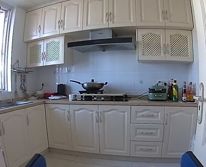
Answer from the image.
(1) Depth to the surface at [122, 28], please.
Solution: Depth: 86.0 inches.
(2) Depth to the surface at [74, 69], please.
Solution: Depth: 107.1 inches.
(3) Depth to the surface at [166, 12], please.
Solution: Depth: 77.1 inches.
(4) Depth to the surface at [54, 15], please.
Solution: Depth: 94.3 inches.
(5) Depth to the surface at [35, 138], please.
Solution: Depth: 78.3 inches.
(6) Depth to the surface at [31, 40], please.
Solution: Depth: 101.0 inches.
